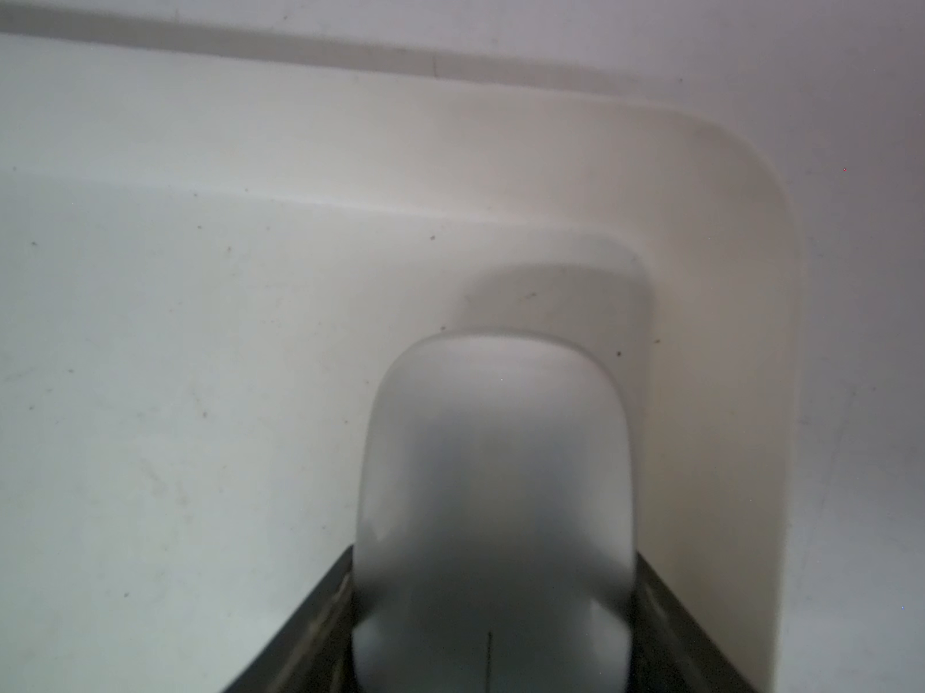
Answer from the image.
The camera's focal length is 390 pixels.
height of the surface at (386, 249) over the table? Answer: 0.0 in
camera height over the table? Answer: 4.1 in
